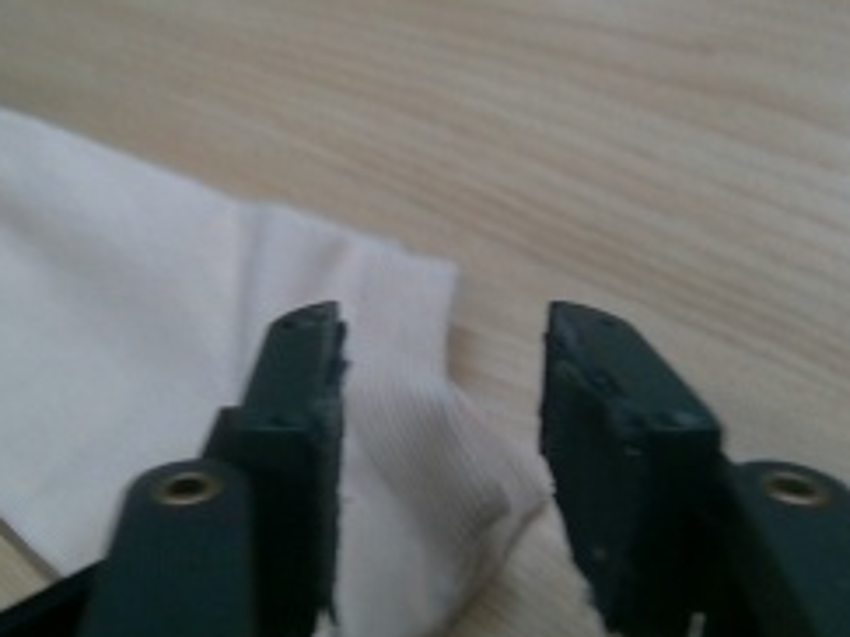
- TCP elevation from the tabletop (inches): 1.5
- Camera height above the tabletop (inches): 5.3
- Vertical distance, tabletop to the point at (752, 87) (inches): 0.0
